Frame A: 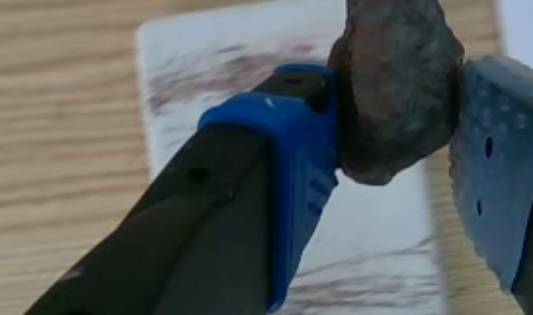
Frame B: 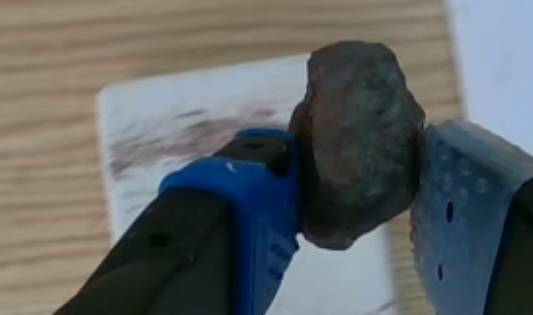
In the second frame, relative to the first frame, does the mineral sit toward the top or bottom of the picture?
bottom
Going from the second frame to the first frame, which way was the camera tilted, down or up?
down
